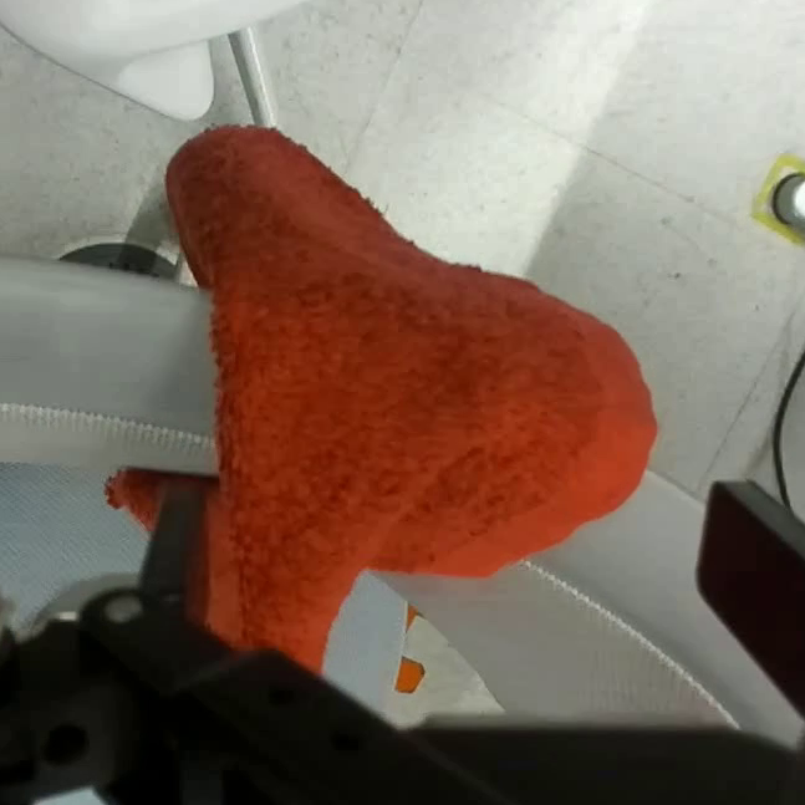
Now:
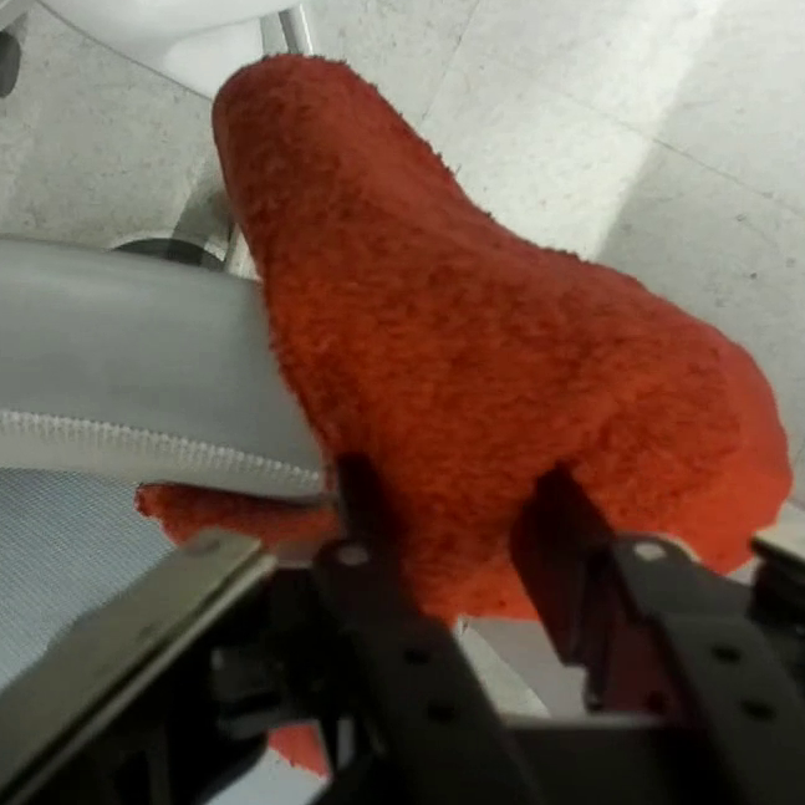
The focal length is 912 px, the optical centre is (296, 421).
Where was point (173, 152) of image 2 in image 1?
[125, 160]
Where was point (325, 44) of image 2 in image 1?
[271, 56]
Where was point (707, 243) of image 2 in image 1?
[634, 245]
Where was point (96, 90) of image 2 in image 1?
[47, 99]
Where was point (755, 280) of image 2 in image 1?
[680, 280]
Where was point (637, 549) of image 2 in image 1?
moved
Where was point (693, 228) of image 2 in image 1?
[621, 231]
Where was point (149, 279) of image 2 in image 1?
[118, 289]
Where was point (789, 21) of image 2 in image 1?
[706, 36]
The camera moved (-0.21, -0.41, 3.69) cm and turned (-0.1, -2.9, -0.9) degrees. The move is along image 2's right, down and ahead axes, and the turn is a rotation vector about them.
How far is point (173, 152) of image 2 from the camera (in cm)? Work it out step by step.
Same point in image 1: (125, 160)
Lens distortion: small
Corrected for the turn = (125, 160) rotated by (0.1, 2.9, 0.9) degrees = (176, 158)
Disparity in y = 158 − 152 = 6 px, too small to triangulate
Depth by eye ≈ 99.7 cm
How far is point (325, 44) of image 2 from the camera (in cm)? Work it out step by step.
Same point in image 1: (271, 56)
Lens distortion: small
Corrected for the turn = (271, 56) rotated by (0.1, 2.9, 0.9) degrees = (323, 54)
Disparity in y = 54 − 44 = 10 px
Pixels from centre = 54 − 421 = -367 px
Depth = (focal length × move down − pixels from centre × move ahead) ÷ disparity = (912 × (-0.41) − (-367) × 3.69) ÷ 10 = (-373.92 − (-1354.23)) ÷ 10 = 980.31 ÷ 10 = 98.0 cm
